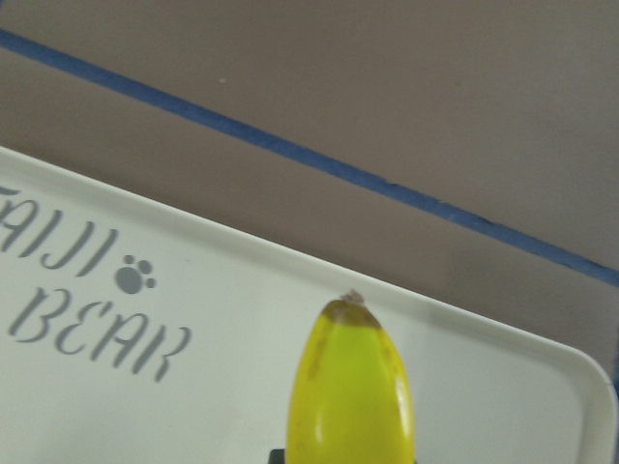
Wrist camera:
The camera is separated from point [115, 189] by 228 millimeters.
The camera is separated from point [33, 86] by 236 millimeters.
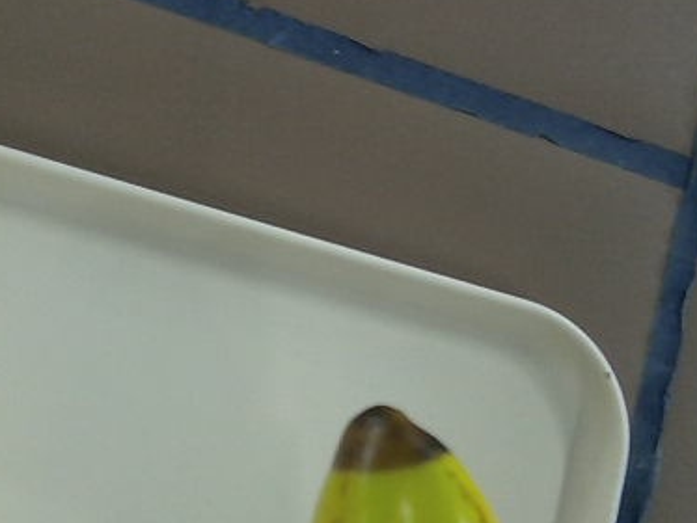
The camera is separated from point [248, 21] by 236 millimeters.
The camera is separated from point [118, 464] by 210 millimeters.
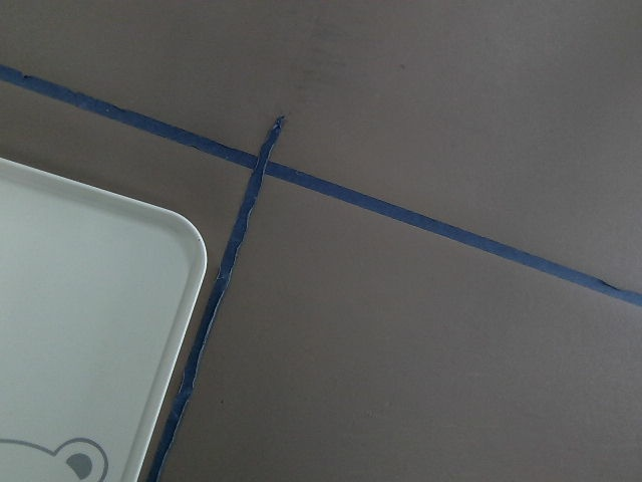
The camera is separated from point [347, 216] by 345 millimeters.
The camera is separated from point [166, 452] by 310 millimeters.
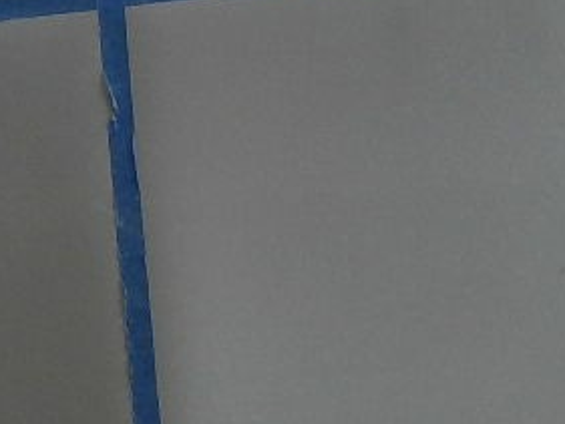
The camera is separated from point [477, 97] by 336 millimeters.
The camera is separated from point [543, 412] by 346 millimeters.
